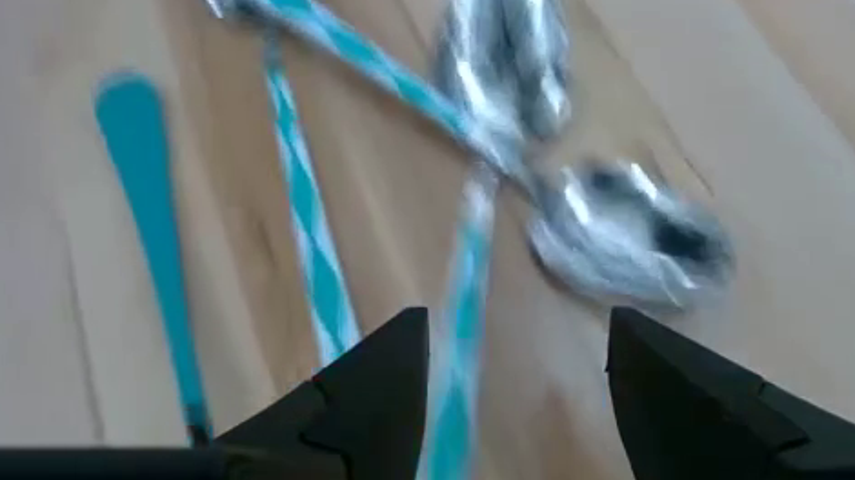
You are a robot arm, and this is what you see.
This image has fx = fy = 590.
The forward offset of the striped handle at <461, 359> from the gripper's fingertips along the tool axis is 3 cm.
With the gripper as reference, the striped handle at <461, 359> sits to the left.
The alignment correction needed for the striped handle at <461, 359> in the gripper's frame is 1 cm left and 3 cm down.
